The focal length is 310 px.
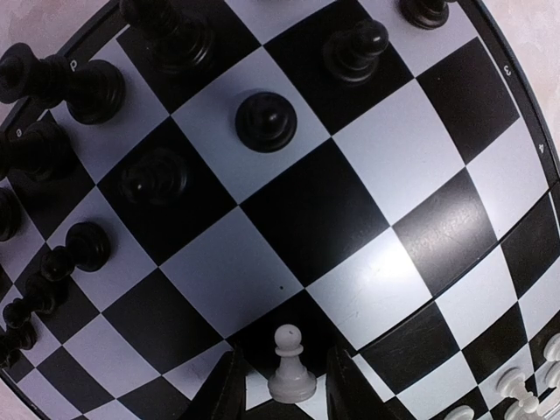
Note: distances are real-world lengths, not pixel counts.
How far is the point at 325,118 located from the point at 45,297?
0.355 feet

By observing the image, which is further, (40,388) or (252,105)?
(40,388)

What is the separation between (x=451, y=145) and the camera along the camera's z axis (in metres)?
0.083

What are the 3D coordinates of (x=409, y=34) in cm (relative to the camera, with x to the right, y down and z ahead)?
(3.8, -5.2, 7.6)

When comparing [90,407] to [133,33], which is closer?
[133,33]

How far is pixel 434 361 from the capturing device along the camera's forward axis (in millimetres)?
99

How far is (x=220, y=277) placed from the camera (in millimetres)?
89

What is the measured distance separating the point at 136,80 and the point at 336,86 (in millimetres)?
57

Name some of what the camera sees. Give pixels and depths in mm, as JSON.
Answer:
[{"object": "cream plastic pawn", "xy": [289, 372], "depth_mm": 87}]

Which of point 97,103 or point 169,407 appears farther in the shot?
point 169,407

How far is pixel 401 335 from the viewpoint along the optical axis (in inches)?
3.77

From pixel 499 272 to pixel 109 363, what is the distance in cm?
15.0

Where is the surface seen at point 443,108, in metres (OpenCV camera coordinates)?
(0.049, -0.031, 0.081)

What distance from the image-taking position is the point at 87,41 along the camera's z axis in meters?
0.073

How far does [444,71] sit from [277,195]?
2.51 inches

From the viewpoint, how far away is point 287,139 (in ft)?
0.252

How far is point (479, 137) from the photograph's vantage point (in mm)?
83

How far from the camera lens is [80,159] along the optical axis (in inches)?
3.16
